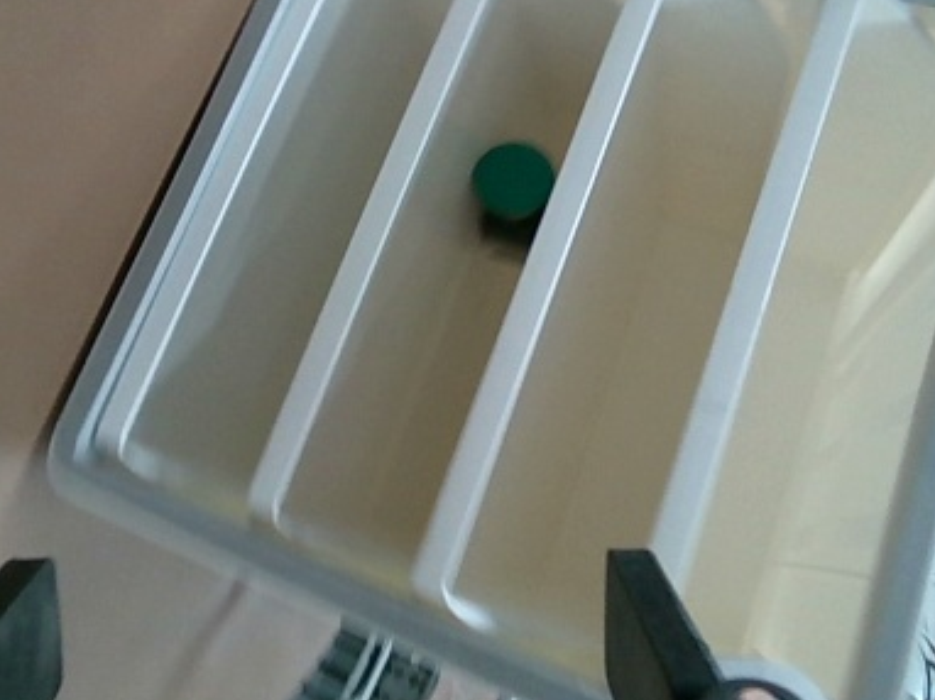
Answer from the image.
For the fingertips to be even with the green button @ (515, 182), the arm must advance 28.9 centimeters.
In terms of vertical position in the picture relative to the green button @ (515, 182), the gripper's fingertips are further down.
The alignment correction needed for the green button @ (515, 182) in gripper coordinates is 6.5 centimeters to the right and 5.4 centimeters up.
